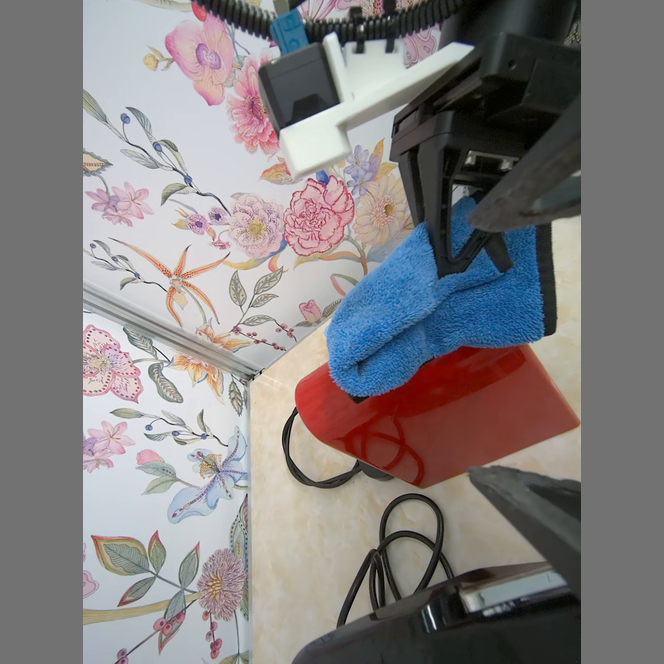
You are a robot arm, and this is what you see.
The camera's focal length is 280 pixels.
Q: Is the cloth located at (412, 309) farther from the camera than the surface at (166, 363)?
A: No.
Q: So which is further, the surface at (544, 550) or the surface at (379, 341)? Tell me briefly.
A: The more distant is the surface at (379, 341).
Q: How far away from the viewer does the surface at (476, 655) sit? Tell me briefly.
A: 8.4 centimetres.
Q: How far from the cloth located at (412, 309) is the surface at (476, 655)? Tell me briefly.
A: Around 14.1 centimetres.
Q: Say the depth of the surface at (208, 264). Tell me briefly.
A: The surface at (208, 264) sits about 61.1 centimetres away.
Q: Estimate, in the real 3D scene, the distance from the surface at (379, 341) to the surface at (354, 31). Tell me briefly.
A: That's roughly 15.0 centimetres.
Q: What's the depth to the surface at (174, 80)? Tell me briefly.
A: Close to 43.5 centimetres.
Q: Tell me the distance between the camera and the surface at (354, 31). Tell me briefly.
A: I'd say 14.3 centimetres.
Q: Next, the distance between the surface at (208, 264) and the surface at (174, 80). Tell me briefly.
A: Close to 29.0 centimetres.
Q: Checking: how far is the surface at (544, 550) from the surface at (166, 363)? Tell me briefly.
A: Close to 70.5 centimetres.
